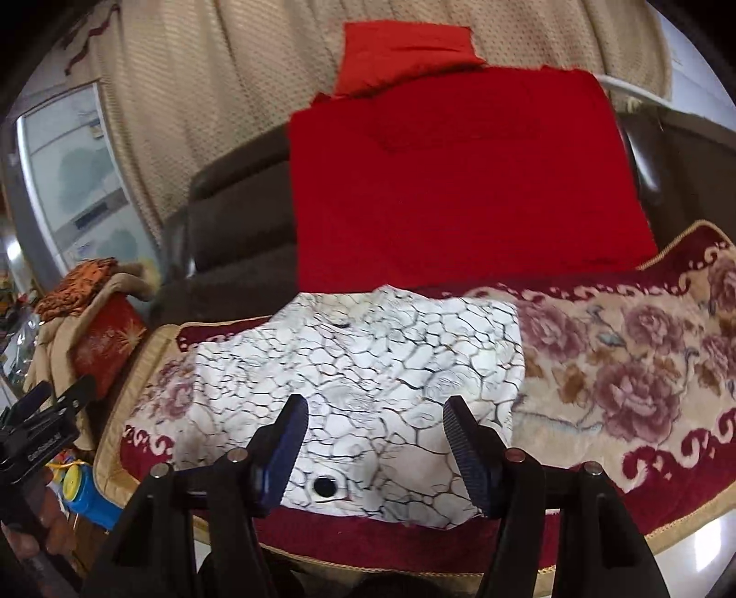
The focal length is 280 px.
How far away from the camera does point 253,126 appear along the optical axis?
0.714 meters

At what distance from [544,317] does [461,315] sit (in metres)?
0.155

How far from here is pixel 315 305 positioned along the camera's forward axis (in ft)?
1.715

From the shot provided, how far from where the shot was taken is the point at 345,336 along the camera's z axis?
419 millimetres

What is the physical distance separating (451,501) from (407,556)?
0.266 feet

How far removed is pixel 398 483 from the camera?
8.26 inches

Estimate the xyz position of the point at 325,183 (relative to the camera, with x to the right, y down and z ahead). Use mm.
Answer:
(-106, -321, 580)

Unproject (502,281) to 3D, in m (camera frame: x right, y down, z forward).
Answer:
(0.236, -0.077, 0.471)

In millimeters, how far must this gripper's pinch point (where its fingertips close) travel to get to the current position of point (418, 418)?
151

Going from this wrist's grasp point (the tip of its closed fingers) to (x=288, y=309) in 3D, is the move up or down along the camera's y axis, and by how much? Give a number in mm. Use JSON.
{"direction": "up", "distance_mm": 63}

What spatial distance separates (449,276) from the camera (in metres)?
0.537

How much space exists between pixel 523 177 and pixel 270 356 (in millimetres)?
588

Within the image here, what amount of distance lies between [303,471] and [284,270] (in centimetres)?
49.2

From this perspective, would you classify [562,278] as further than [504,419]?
Yes

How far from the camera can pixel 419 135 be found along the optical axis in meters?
0.513

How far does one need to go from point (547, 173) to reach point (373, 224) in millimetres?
399

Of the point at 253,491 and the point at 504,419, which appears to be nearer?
the point at 253,491

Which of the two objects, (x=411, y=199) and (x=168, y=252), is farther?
(x=168, y=252)

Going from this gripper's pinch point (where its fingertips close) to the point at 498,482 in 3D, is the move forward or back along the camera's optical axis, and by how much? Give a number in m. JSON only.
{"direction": "back", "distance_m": 0.064}

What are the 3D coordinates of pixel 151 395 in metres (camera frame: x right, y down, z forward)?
(-0.554, 0.179, 0.528)

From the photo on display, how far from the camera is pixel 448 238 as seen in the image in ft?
1.737

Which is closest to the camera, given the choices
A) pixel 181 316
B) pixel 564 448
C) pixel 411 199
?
pixel 564 448

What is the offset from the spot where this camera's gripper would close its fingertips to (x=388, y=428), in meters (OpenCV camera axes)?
(0.015, 0.065, 0.131)

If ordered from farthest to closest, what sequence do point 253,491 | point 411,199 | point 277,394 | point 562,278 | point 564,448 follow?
point 411,199
point 562,278
point 277,394
point 564,448
point 253,491

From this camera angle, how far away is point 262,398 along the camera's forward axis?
0.343 m

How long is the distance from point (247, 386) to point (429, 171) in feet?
1.746

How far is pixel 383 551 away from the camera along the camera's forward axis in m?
0.210
